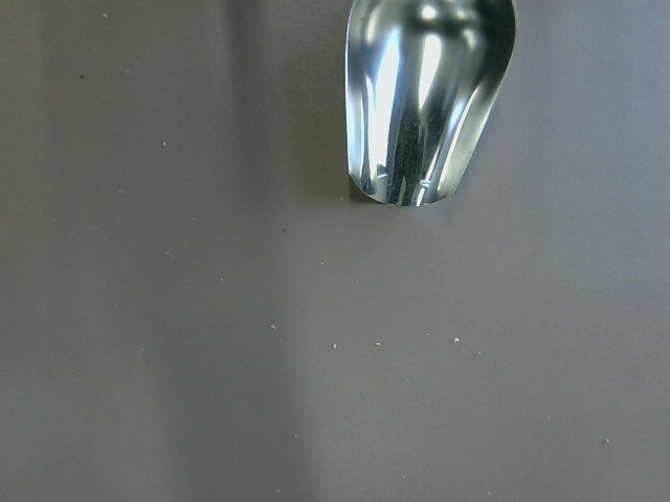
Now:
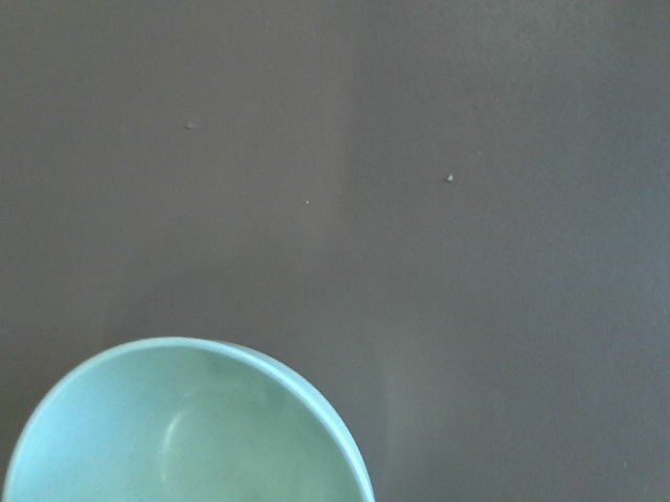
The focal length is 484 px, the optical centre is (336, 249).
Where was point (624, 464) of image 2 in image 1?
[117, 396]
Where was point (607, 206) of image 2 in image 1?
[72, 255]
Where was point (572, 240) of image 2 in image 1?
[59, 279]
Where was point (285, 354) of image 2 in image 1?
out of view
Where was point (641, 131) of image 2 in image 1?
[79, 209]
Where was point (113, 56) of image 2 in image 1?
out of view
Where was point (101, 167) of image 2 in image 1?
out of view
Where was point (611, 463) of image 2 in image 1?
[111, 398]
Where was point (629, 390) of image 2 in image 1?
[109, 355]
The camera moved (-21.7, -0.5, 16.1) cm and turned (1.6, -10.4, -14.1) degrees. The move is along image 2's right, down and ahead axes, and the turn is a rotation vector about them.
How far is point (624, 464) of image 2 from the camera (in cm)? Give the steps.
In image 1: (117, 396)
Lens distortion: small
Without the rotation = (117, 396) rotated by (-1.6, 10.4, 14.1) degrees = (186, 356)
Parallax in x = 186 − 624 = -438 px
Pixels from centre = 186 − 336 = -150 px
Depth = (focal length × move right − pixels from centre × move ahead) / parallax = (484 × (-21.7) − (-150) × 16.1) / (-438) = (-10502.8 − (-2415)) / (-438) = -8087.8 / (-438) = 18.5 cm
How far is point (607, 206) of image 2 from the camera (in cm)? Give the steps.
In image 1: (72, 255)
Lens distortion: small
Without the rotation = (72, 255) rotated by (-1.6, 10.4, 14.1) degrees = (180, 218)
Parallax in x = 180 − 607 = -427 px
Pixels from centre = 180 − 336 = -156 px
Depth = (focal length × move right − pixels from centre × move ahead) / parallax = (484 × (-21.7) − (-156) × 16.1) / (-427) = (-10502.8 − (-2511.6)) / (-427) = -7991.2 / (-427) = 18.7 cm
